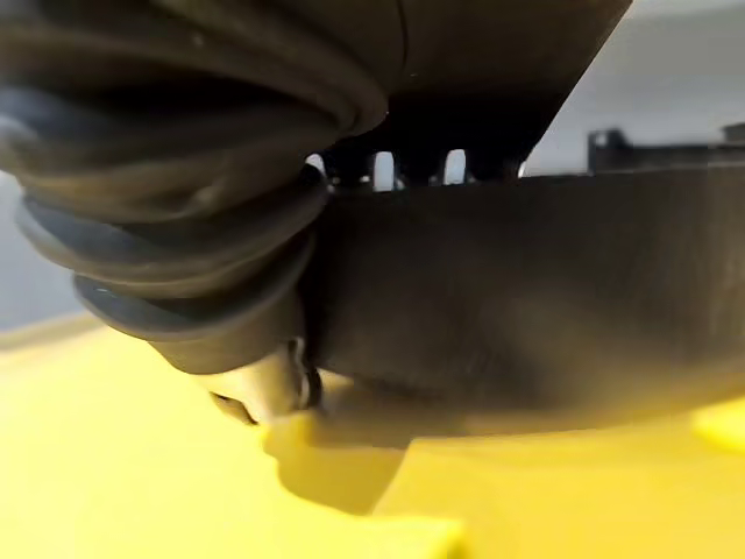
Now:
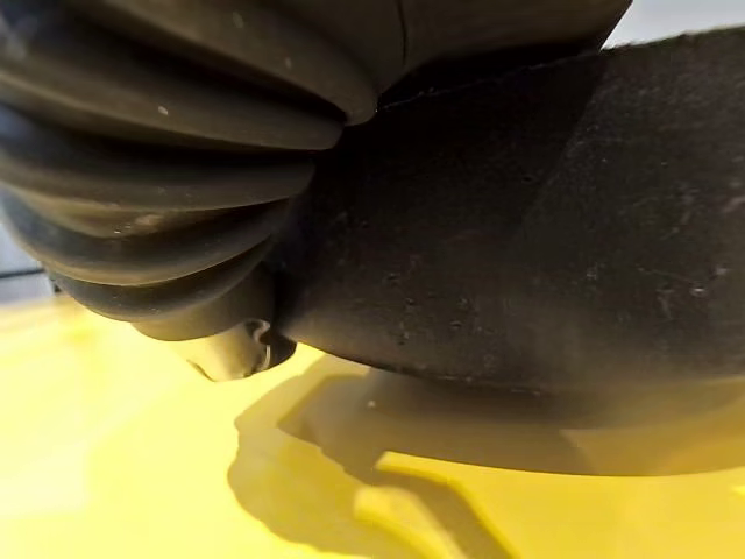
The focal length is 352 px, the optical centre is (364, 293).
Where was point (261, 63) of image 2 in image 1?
on the gripper
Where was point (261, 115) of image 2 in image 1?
on the gripper
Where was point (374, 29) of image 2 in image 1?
on the gripper
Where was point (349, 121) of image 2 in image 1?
on the gripper
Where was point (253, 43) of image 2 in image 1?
on the gripper
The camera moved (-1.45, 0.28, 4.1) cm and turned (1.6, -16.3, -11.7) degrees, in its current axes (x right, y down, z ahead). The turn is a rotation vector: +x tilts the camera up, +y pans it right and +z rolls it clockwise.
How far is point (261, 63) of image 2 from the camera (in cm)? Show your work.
Same point in image 1: it moves with the camera, so can't triangulate
Estimated depth ≈ 4.6 cm
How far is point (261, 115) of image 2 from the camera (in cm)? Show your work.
Same point in image 1: it moves with the camera, so can't triangulate
Estimated depth ≈ 5.0 cm
